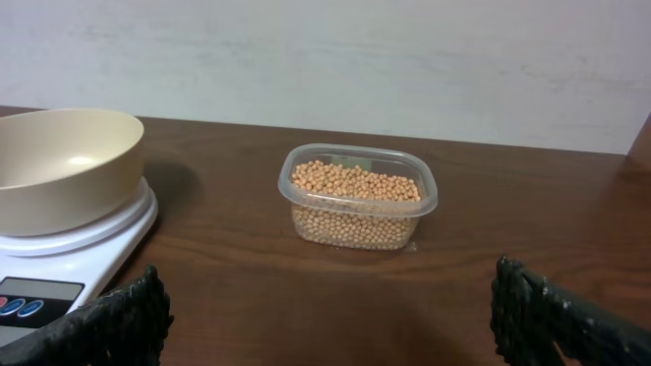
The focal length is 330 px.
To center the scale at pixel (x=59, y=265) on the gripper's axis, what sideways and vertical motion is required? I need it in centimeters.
22.7 cm to the left, then 11.2 cm down
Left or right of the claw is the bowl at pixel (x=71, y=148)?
left
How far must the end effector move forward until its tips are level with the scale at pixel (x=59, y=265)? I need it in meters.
0.152 m
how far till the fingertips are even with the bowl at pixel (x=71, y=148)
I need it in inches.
10.9 in
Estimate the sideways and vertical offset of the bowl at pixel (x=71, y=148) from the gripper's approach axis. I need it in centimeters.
28.6 cm to the left, then 4.9 cm down
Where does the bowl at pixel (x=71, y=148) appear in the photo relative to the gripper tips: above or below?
above
